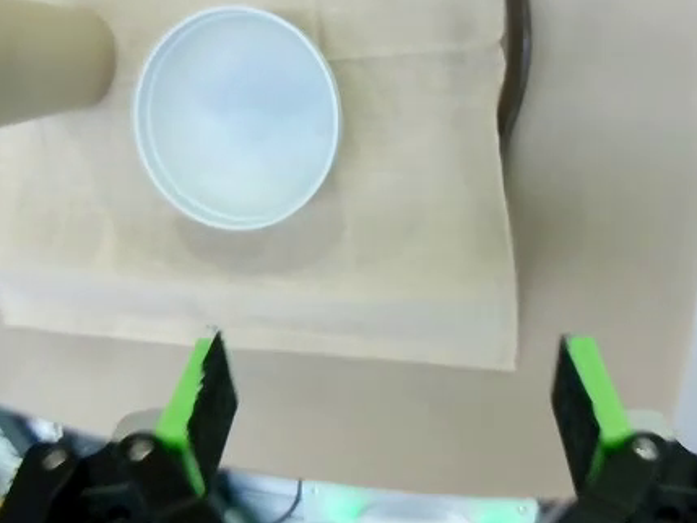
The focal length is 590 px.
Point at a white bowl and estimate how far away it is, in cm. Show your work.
Position in the image: (234, 116)
Edges: (237, 7), (237, 229)
Span in pixels = 229 - 7 = 222 px
Real span ≈ 11.4 cm
Distance from the camera = focal length * real span / span in pixels = 590 * 11.4 / 222 = 30.3 cm
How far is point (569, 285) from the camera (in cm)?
33.1
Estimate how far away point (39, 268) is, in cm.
37.8
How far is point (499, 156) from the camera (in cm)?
30.1
